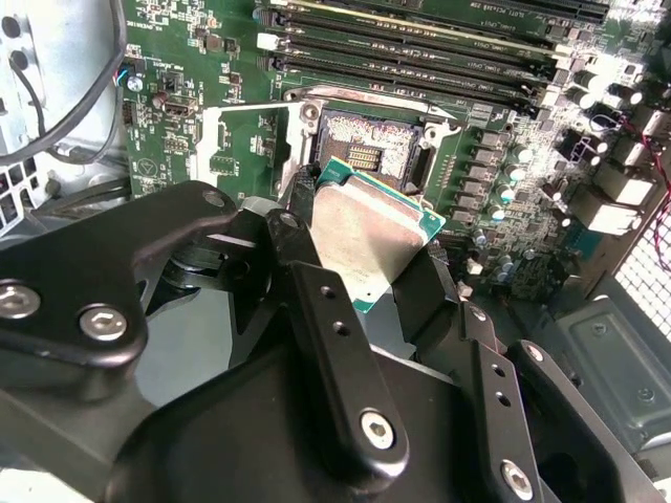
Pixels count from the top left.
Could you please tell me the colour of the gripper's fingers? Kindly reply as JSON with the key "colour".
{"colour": "black"}
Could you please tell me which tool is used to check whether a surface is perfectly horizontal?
A spirit level
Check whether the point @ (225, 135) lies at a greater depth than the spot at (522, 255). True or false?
False
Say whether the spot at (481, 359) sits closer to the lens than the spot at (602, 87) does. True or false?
True
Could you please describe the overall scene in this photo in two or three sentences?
A black robotic gripper with visible screws holds a square, metal-topped piece above a circuit board. The board has long slots along the top, a socket near the middle and many small components. Cables and parts of a metal case are visible around the edges.
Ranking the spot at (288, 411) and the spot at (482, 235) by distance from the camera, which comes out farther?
spot at (482, 235)
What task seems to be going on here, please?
Installing or removing a computer processor
